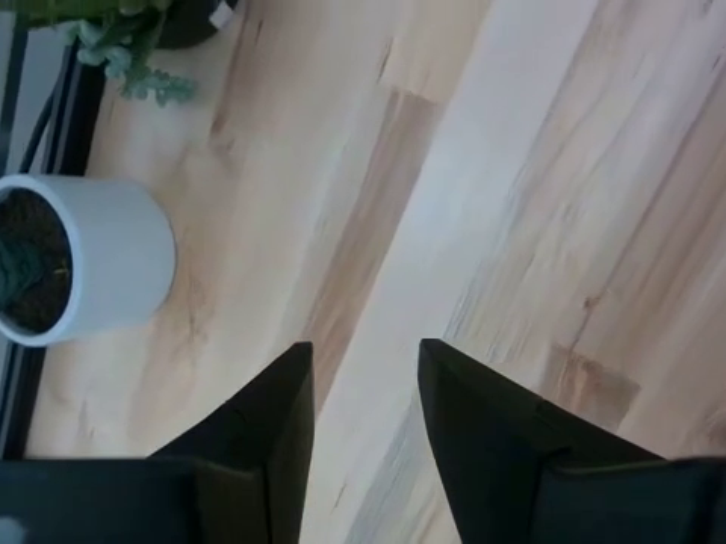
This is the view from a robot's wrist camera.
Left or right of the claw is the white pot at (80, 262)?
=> To line up with the white pot at (80, 262), the gripper must shift left.
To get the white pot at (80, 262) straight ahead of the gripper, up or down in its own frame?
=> In the gripper's own frame, pointing straight at the white pot at (80, 262) requires the gripper to move down.
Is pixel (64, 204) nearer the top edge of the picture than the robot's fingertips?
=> Yes.
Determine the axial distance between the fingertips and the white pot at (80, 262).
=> Along the tool axis, the white pot at (80, 262) sits beyond the tool tip by 14.9 centimetres.
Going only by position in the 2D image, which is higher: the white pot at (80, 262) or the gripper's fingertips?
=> The white pot at (80, 262) is higher in the 2D image.
